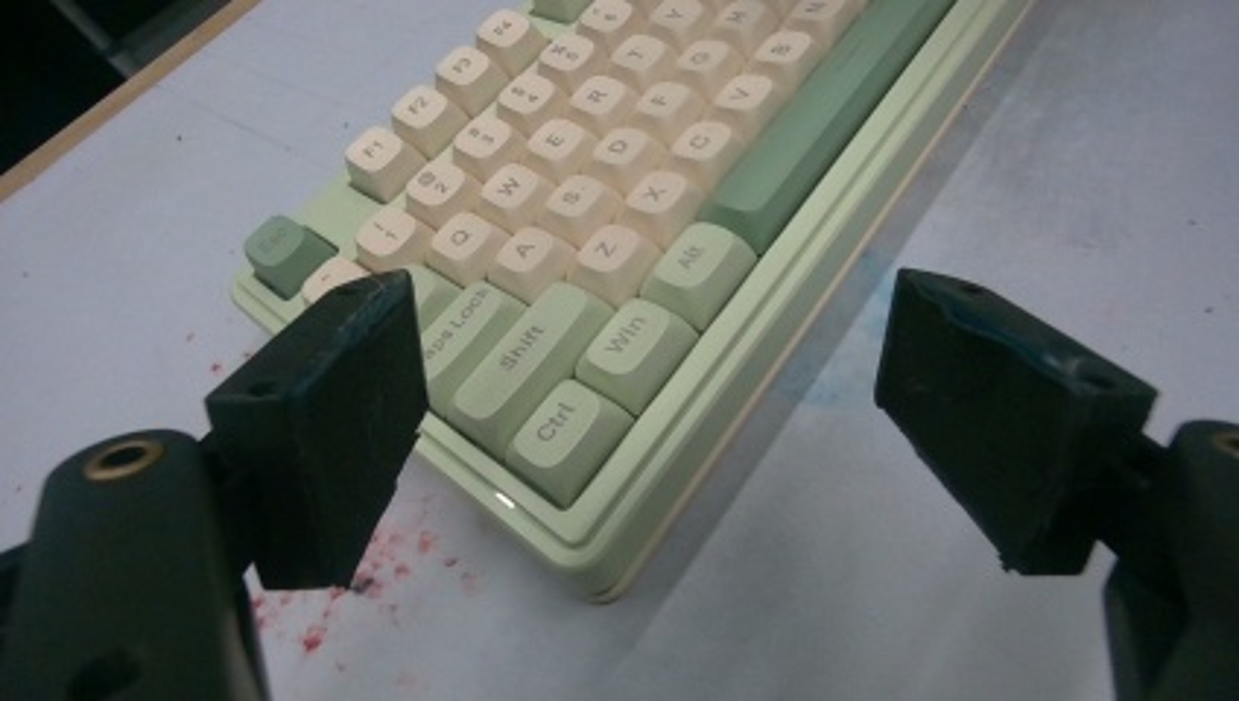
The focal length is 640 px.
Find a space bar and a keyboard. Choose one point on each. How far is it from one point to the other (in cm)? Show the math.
Space bar: pixel (772, 179), depth: about 14.5 cm
Keyboard: pixel (629, 182), depth: about 15.9 cm
Difference in the image plane: about 3.3 cm
Depth difference = 15.9 - 14.5 = 1.4 cm
Straight-line distance = sqrt(difference in the image plane^2 + depth difference^2) = sqrt(3.3^2 + 1.4^2) = 3.6 cm
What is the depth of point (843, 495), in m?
0.131
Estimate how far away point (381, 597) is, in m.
0.148
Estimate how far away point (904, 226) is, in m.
0.162
